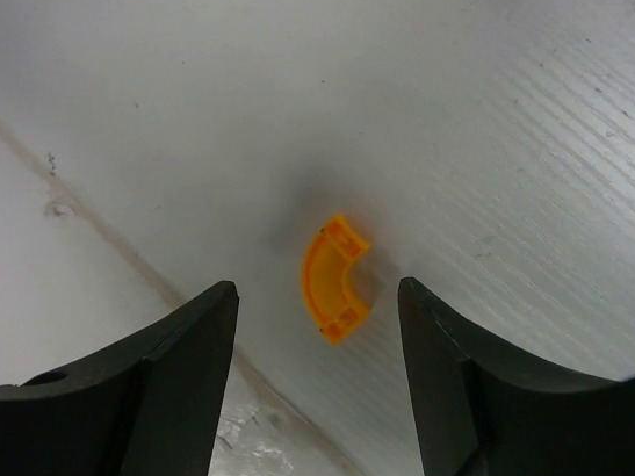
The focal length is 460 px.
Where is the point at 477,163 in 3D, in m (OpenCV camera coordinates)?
(0.051, -0.024, 0.143)

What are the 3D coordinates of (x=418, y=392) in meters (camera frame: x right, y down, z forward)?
(0.025, 0.039, 0.115)

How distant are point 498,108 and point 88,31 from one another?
15.1cm

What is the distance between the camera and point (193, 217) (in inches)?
6.75

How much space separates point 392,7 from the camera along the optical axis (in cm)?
14.3

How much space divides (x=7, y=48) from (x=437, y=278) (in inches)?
7.41

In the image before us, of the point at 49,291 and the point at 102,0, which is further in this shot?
the point at 49,291

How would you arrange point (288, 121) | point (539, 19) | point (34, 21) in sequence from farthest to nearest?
1. point (34, 21)
2. point (288, 121)
3. point (539, 19)

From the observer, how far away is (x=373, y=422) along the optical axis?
0.538ft

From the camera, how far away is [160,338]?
97mm

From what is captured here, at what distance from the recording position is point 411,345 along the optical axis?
123mm

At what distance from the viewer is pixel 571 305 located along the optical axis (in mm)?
141

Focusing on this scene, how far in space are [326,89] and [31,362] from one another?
0.17m

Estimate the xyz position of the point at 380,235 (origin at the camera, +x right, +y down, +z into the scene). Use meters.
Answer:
(0.021, -0.001, 0.154)

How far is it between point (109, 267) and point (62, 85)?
73 millimetres

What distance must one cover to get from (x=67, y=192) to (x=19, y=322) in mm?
63

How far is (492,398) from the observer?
6.1cm

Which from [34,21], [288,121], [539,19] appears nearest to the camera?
[539,19]

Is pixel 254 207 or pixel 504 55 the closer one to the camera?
pixel 504 55

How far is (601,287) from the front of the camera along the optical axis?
0.14 m

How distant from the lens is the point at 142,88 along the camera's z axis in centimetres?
17.0

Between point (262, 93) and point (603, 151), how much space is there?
110mm

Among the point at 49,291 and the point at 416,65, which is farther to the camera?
the point at 49,291
